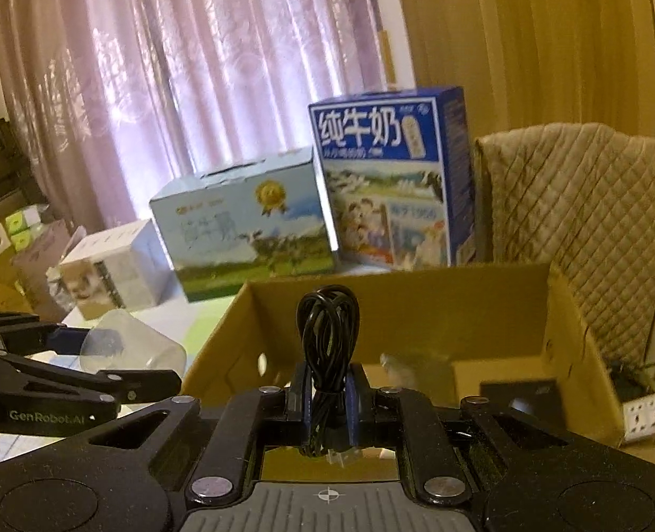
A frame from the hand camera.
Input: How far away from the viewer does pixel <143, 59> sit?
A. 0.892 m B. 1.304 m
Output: B
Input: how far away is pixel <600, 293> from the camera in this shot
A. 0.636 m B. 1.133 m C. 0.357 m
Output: A
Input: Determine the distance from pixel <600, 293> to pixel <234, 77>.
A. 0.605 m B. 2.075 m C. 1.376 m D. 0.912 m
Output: C
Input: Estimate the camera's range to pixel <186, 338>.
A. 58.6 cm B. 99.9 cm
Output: A
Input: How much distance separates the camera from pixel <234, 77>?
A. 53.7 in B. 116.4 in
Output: A
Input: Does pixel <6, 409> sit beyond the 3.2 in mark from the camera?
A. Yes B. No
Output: A
